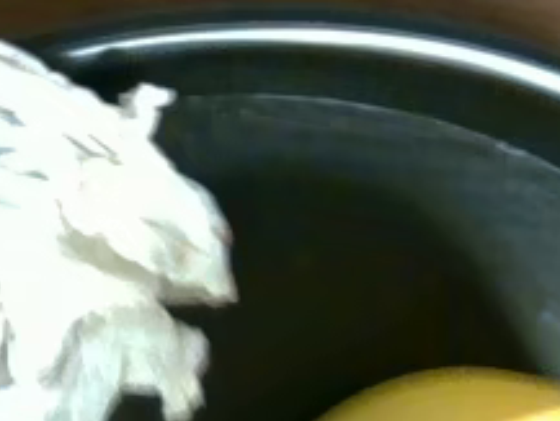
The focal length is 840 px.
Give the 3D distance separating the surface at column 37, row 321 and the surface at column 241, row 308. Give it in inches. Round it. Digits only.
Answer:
2
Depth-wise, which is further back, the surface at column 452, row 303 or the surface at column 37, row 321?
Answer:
surface at column 452, row 303
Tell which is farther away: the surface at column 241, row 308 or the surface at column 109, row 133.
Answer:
surface at column 241, row 308
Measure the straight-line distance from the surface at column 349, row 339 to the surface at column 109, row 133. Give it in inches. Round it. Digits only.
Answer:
3
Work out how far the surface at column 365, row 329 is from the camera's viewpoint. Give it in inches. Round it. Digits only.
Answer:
7
